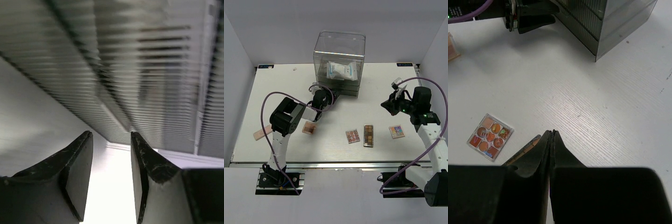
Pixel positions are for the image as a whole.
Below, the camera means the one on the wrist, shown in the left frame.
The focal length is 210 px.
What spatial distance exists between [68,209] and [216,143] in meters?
0.132

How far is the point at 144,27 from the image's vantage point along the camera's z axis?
71 millimetres

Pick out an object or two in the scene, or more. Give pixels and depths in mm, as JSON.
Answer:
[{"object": "box", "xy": [164, 63], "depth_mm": 86}]

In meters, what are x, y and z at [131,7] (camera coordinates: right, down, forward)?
(0.006, -0.033, 0.065)

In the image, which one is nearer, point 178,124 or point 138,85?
point 138,85

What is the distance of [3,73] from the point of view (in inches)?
4.76

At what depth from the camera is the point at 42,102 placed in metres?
0.153

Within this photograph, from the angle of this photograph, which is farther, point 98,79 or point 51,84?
point 51,84

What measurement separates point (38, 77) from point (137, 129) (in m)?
0.092

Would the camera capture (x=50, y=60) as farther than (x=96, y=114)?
No

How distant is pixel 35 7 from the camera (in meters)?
0.075

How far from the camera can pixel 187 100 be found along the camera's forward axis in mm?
109

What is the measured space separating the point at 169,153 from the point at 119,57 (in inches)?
6.78

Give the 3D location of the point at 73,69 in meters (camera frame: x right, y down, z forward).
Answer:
(-0.020, -0.023, 0.110)

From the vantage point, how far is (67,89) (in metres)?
0.138

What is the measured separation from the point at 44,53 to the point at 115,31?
1.67 inches

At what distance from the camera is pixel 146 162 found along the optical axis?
0.287 feet

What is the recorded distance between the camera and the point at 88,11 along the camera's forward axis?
0.233 feet
